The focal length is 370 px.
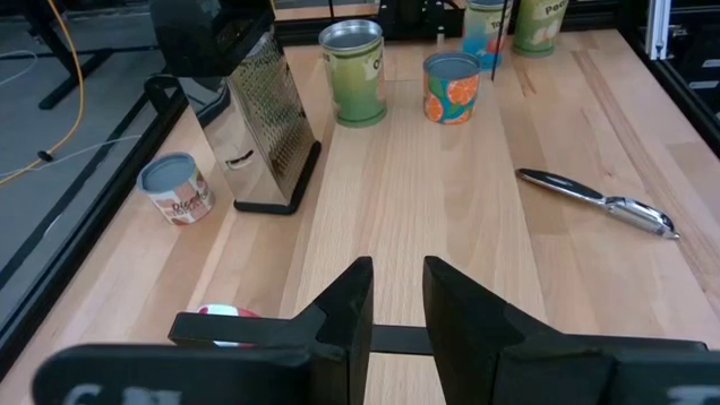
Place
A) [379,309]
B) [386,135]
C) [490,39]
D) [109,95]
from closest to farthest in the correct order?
[379,309], [386,135], [490,39], [109,95]

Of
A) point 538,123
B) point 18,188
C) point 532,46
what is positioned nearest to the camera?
point 538,123

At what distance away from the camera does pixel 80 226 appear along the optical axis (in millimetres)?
421

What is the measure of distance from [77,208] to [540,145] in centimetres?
201.8

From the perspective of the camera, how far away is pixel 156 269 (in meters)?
0.391

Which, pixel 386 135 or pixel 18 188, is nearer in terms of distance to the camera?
pixel 386 135

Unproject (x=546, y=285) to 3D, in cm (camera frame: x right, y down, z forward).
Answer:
(17.1, 7.7, 33.3)

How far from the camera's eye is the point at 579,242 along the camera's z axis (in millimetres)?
359

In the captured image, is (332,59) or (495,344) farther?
(332,59)

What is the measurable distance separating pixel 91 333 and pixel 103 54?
3.300 m

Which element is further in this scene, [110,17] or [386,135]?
[110,17]

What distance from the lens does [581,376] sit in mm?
39

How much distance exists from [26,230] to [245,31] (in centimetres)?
196.9

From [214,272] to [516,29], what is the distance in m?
0.574

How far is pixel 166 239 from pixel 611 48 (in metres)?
0.712

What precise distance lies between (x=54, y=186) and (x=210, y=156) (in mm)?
1903

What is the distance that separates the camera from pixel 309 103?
56.9 cm

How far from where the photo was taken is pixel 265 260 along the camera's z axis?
0.384 meters

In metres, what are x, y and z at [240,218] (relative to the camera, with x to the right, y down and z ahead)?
(-0.139, 0.019, 0.427)

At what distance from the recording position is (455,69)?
41.3 cm

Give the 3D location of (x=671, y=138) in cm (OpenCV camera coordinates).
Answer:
(38.0, -7.8, 44.0)

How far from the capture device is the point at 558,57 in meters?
0.584

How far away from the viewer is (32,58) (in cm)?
293.8
